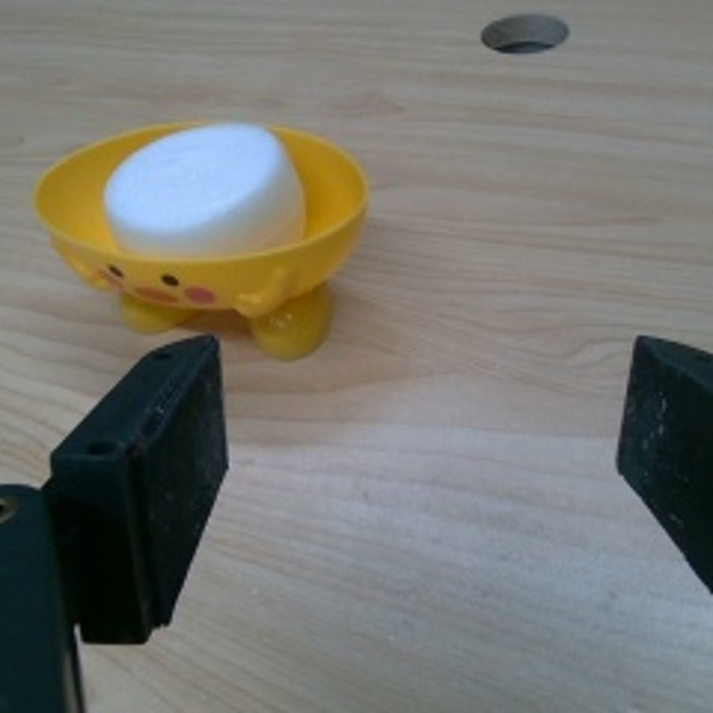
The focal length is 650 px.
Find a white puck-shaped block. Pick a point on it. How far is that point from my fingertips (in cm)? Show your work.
Where the fingertips would meet: at (421, 393), depth: about 11.2 cm
White puck-shaped block: at (203, 185), depth: about 20.7 cm
Ahead = object depth - fingertip depth = 20.7 - 11.2 = 9.5 cm
Right of the fingertips: about -6.2 cm
Down from the fingertips: about -6.1 cm
Total distance = sqrt(ahead^2 + right^2 + down^2) = sqrt(9.5^2 + (-6.2)^2 + (-6.1)^2) = 12.9 cm
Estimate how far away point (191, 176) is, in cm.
21.2
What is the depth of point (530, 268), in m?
0.25
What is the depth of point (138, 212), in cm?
20.2
